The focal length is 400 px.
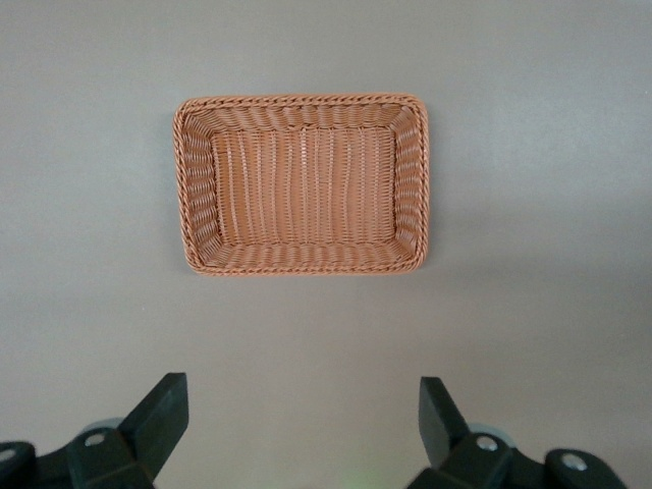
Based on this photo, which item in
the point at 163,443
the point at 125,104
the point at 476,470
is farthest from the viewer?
the point at 125,104

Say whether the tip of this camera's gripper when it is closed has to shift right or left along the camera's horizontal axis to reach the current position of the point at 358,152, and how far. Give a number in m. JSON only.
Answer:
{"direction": "right", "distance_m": 0.054}

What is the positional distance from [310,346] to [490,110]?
1.514 feet

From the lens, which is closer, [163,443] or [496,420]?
[163,443]

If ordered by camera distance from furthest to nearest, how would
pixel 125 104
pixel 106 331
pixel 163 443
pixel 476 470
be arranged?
pixel 106 331 > pixel 125 104 > pixel 163 443 > pixel 476 470

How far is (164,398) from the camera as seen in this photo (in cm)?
13.1

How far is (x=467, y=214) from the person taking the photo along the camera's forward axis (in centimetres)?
61.2

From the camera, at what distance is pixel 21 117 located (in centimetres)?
59.0

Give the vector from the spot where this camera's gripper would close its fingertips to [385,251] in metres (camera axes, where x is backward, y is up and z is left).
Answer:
(-0.434, 0.059, -0.096)

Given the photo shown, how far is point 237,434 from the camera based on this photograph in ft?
2.21

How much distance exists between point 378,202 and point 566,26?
1.211 feet

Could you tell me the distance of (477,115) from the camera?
587 millimetres

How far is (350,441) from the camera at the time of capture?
675 mm

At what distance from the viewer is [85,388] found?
663 millimetres

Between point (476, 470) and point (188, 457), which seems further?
point (188, 457)

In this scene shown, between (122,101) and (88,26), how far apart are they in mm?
111

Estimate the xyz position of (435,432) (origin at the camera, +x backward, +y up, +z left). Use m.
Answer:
(-0.126, -0.059, -0.034)

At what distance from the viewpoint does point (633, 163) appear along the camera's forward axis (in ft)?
1.96

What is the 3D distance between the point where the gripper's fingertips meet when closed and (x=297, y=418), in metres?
0.56

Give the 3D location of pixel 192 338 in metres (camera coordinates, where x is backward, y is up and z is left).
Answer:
(-0.647, -0.148, 0.226)

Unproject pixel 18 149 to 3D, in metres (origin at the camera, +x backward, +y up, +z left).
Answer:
(-0.598, 0.152, 0.474)

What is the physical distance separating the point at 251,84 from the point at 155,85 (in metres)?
0.14

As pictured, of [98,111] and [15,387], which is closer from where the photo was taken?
[98,111]

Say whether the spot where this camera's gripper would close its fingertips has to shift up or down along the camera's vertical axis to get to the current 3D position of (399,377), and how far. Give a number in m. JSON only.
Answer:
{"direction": "down", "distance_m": 0.152}

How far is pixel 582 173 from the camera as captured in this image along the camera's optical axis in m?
0.60

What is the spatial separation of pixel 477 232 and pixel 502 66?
247 millimetres

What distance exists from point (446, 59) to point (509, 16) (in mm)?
106
